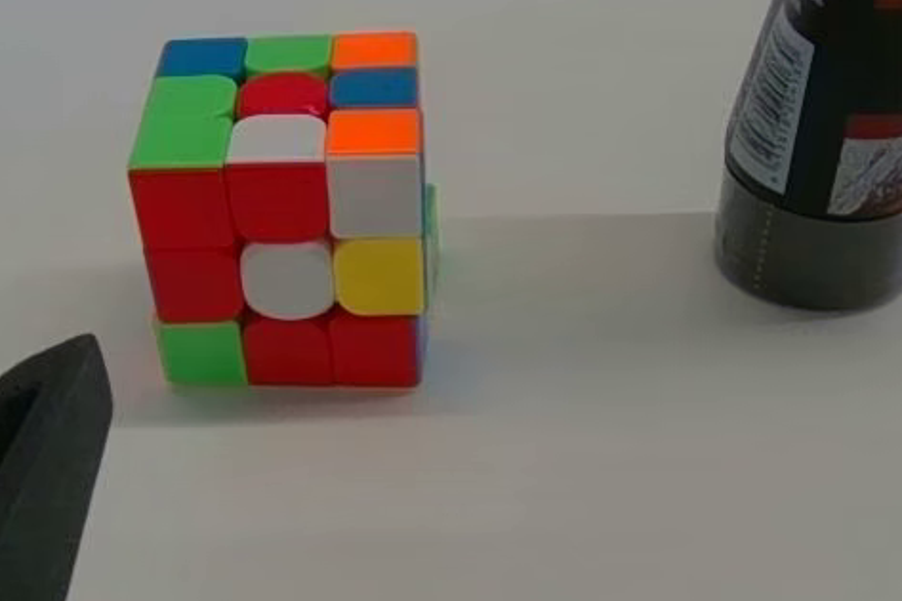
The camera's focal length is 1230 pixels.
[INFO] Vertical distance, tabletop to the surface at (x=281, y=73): 0.057 metres
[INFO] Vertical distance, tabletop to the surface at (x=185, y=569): 0.000 metres
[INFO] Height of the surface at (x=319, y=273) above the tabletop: 0.031 metres
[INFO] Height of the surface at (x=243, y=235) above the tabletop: 0.040 metres
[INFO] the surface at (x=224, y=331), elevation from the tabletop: 0.016 metres
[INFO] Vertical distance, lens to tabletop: 0.171 metres
